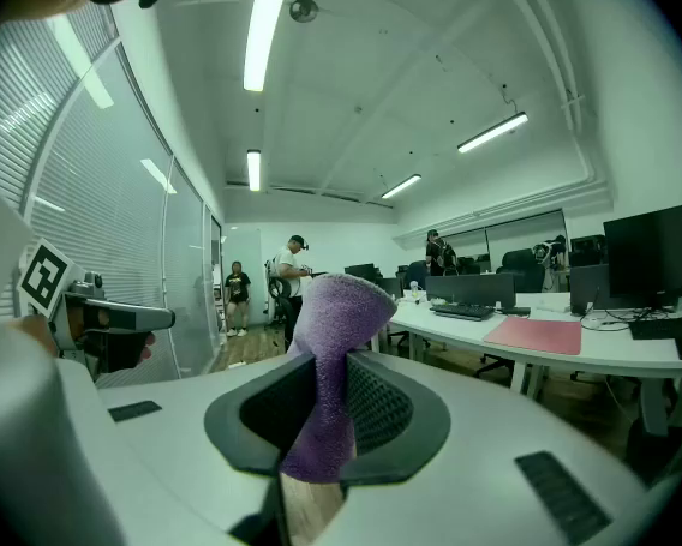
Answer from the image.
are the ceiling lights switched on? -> yes, the ceiling lights are on.
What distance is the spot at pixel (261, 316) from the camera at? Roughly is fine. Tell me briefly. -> It's roughly 3.8 m from the lens.
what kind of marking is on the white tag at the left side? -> it has a black and white square marker pattern, like a fiducial tag.
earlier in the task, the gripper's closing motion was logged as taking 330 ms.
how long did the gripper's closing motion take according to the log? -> it took 330 ms.
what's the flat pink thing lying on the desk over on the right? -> it looks like a pink desk mat or mouse pad.
